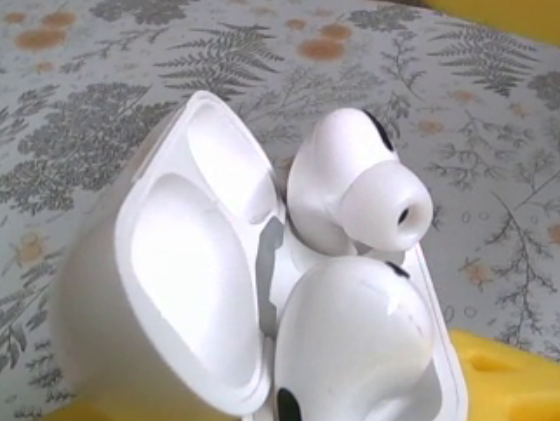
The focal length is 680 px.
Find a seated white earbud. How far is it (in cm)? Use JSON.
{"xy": [353, 193], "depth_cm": 9.0}
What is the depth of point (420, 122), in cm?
49.4
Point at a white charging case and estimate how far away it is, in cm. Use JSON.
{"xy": [164, 284], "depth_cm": 5.9}
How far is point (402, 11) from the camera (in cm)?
67.3
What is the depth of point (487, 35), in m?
0.64
